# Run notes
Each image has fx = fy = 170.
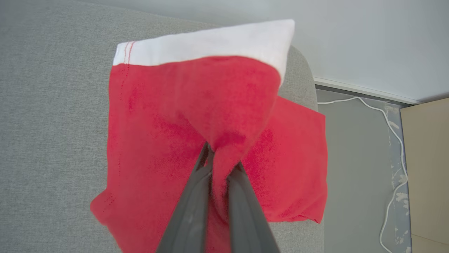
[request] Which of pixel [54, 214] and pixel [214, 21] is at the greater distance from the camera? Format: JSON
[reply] {"answer": "pixel [214, 21]"}
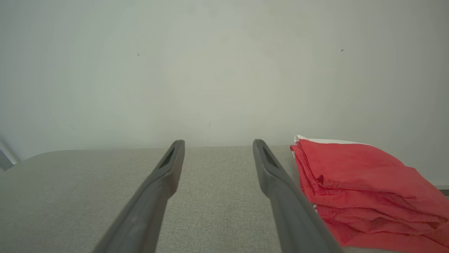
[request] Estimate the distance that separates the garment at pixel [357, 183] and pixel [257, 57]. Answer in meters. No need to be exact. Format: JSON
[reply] {"answer_m": 0.39}
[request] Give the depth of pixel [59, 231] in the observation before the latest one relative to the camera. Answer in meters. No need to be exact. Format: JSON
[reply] {"answer_m": 0.18}
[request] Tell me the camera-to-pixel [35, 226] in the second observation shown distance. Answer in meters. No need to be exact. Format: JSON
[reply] {"answer_m": 0.30}
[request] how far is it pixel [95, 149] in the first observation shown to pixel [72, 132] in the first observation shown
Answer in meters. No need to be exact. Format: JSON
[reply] {"answer_m": 0.04}
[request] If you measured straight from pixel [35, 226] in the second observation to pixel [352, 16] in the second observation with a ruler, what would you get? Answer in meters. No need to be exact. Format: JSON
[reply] {"answer_m": 0.82}
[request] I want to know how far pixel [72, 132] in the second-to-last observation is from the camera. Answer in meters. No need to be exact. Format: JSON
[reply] {"answer_m": 0.20}
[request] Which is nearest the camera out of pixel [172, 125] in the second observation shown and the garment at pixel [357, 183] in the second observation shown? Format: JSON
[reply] {"answer": "garment at pixel [357, 183] in the second observation shown"}
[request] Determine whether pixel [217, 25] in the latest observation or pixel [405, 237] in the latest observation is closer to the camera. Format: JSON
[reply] {"answer": "pixel [405, 237] in the latest observation"}
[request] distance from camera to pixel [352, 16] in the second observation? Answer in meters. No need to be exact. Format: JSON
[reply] {"answer_m": 0.40}
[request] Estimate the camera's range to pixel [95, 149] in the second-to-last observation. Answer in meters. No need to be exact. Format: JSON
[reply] {"answer_m": 0.20}
